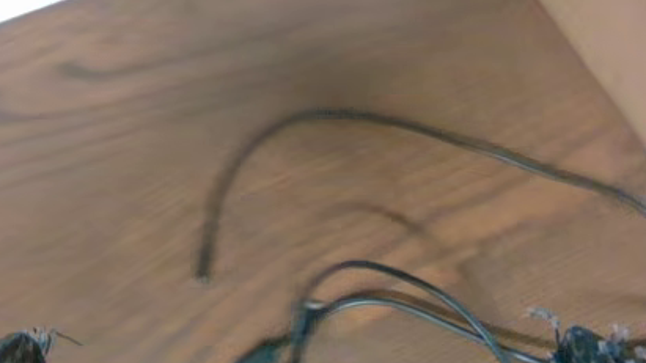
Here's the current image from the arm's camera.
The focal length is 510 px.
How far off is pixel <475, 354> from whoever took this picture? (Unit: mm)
It's 344 millimeters away.
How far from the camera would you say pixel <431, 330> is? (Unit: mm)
Maybe 349 millimeters.
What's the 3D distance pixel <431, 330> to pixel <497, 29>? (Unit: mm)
Approximately 259 millimeters.
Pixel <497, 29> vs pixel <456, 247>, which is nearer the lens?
That would be pixel <456, 247>.
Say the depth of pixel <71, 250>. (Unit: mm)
Its depth is about 358 millimeters.
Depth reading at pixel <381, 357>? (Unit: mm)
I'd say 341 millimeters.
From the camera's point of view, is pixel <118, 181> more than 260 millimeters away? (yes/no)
yes
